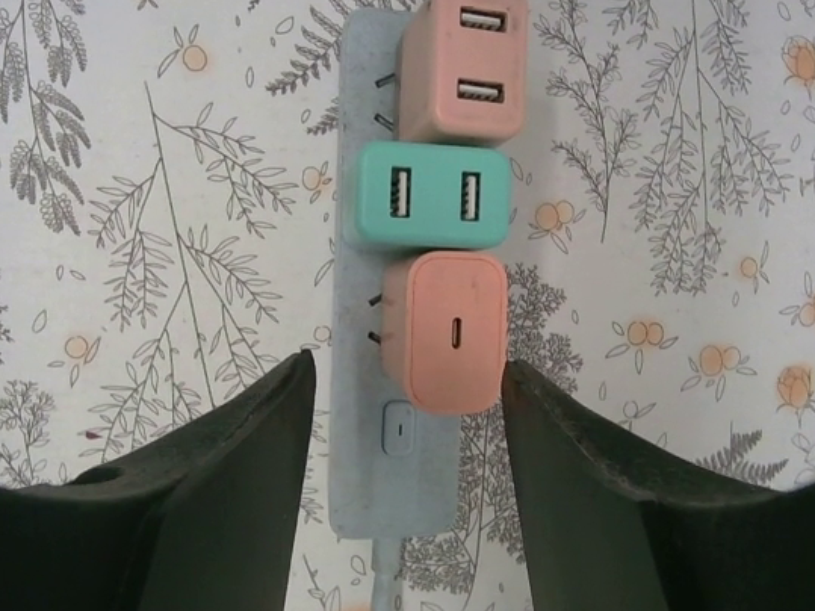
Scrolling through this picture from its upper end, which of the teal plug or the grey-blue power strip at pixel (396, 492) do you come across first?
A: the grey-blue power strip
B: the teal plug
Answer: B
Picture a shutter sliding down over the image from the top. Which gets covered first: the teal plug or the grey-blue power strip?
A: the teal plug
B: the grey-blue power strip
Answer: A
